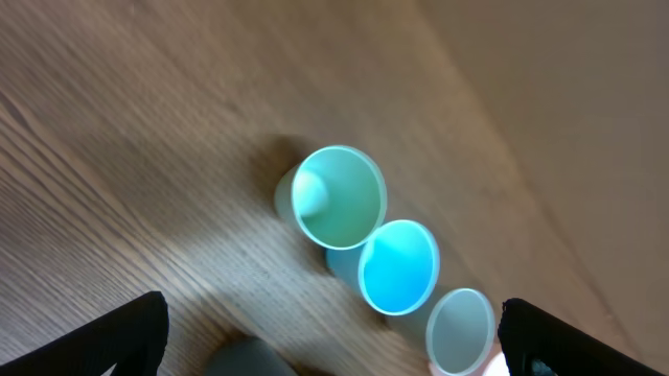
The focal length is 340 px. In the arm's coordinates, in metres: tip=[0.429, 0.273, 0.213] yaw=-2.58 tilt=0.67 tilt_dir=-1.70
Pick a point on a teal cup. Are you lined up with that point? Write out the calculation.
Teal cup: pixel (330, 198)
Where the gripper would land if it went straight down: (218, 237)
Error right in the image: about 0.098 m
Error up in the image: about 0.035 m
Image right, in the arm's axes = (cos(yaw), sin(yaw)) = (cos(-2.58), sin(-2.58)) = (-0.846, -0.533)
Image up, in the arm's axes = (-sin(yaw), cos(yaw)) = (0.533, -0.846)
Move = error right * image right + error up * image up = 0.098 * (-0.846, -0.533) + 0.035 * (0.533, -0.846) = (-0.064, -0.082) m
Goal = tip + move = (0.429, 0.273) + (-0.064, -0.082) = (0.365, 0.191) m
Distance to move = sqrt((-0.064)^2 + (-0.082)^2) = 0.104 m
Lined up (within 0.02 m)? 0.104 >= 0.02, so no
